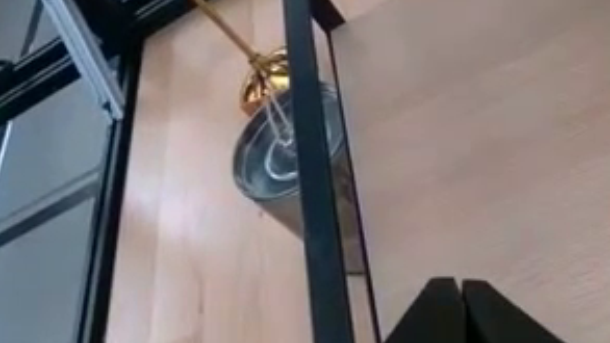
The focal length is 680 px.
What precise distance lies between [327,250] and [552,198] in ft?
0.212

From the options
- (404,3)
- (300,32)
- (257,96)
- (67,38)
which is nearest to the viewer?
(300,32)

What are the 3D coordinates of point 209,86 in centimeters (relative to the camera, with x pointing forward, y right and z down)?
(60.6, -8.0, -7.4)

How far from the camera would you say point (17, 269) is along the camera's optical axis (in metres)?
2.240

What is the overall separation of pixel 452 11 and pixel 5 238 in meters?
2.394

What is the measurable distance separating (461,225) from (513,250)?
1.9 centimetres

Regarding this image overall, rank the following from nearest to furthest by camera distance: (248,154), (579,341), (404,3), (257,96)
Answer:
(579,341), (404,3), (248,154), (257,96)

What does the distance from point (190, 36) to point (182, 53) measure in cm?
2.1

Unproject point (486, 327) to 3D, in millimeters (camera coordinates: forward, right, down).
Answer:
(82, 23, 20)

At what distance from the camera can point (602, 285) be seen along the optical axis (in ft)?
0.526

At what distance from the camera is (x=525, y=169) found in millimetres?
193

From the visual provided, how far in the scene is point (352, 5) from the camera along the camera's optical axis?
1.801 ft

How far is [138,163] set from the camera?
0.606 m

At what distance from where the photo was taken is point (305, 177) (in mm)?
202

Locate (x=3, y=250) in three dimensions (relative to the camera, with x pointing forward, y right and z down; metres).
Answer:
(2.354, -0.973, 0.262)

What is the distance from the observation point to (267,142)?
37.1 centimetres

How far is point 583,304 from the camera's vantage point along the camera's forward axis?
16.1 cm

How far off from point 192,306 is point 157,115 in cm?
22.3

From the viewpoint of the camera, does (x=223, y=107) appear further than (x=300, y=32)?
Yes

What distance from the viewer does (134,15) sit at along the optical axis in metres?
0.721

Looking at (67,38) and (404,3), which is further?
(67,38)

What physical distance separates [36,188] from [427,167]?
2437 mm

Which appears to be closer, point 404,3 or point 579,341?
point 579,341
